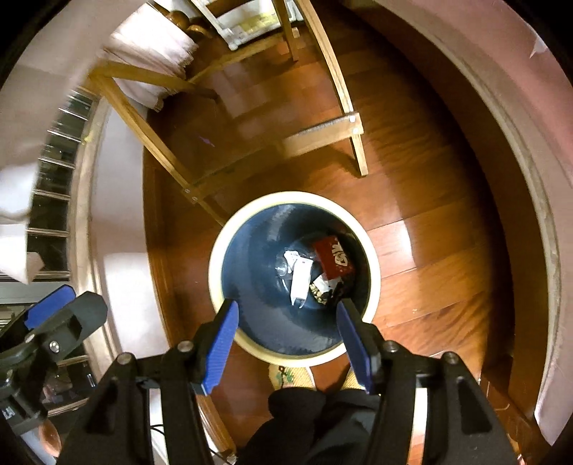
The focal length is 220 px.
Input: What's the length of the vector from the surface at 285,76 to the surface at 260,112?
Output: 175mm
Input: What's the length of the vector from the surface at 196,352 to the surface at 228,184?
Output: 427mm
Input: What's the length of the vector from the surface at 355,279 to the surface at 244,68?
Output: 841mm
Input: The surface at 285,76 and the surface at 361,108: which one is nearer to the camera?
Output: The surface at 361,108
